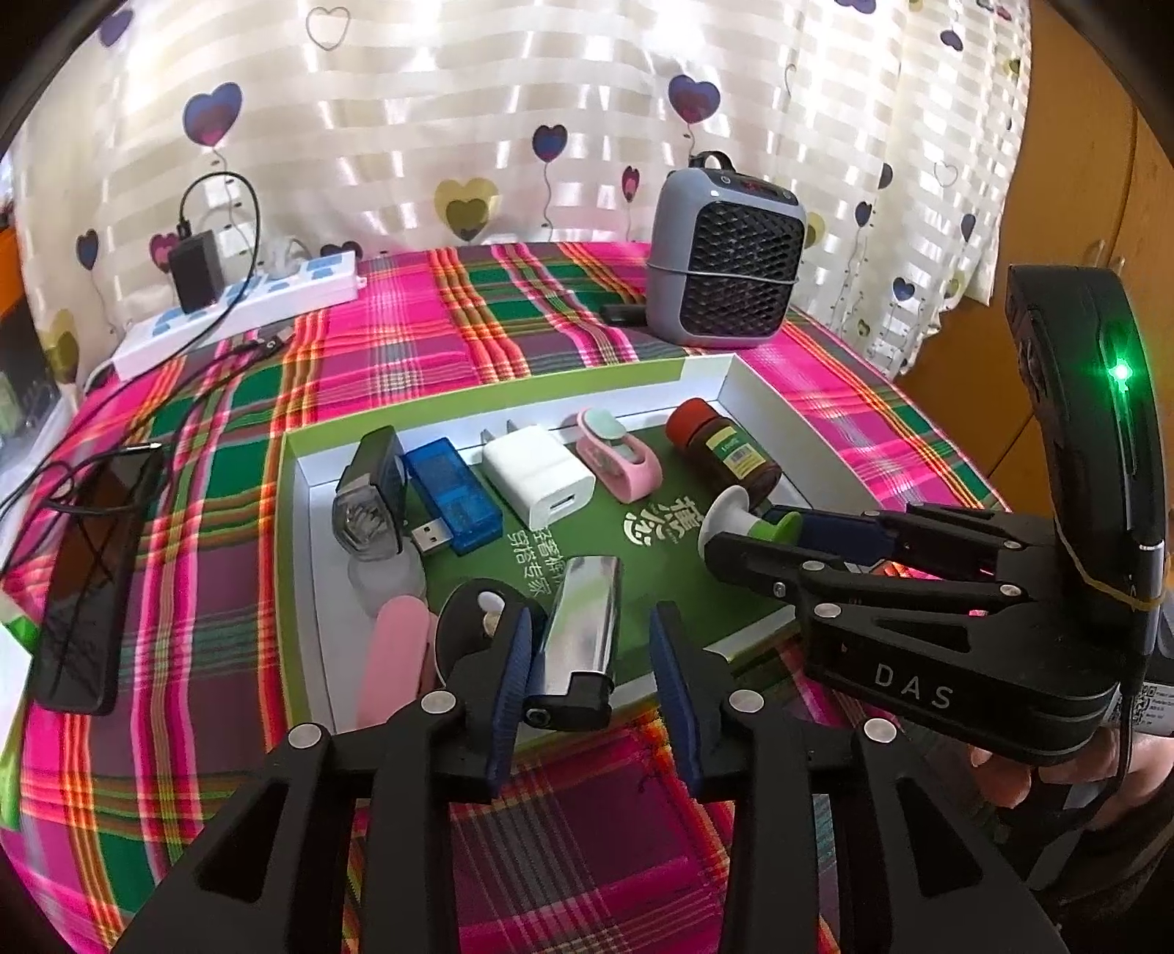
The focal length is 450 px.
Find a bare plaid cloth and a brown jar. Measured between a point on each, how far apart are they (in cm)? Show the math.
Bare plaid cloth: pixel (596, 856), depth ≈ 10.8 cm
Brown jar: pixel (711, 442), depth ≈ 19.7 cm
Offset across the image ≈ 14.6 cm
Depth offset = 19.7 - 10.8 = 8.9 cm
Distance = sqrt(offset across the image^2 + depth offset^2) = sqrt(14.6^2 + 8.9^2) = 17.1 cm
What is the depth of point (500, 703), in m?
0.08
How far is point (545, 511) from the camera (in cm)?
18.1
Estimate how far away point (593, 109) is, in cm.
34.3
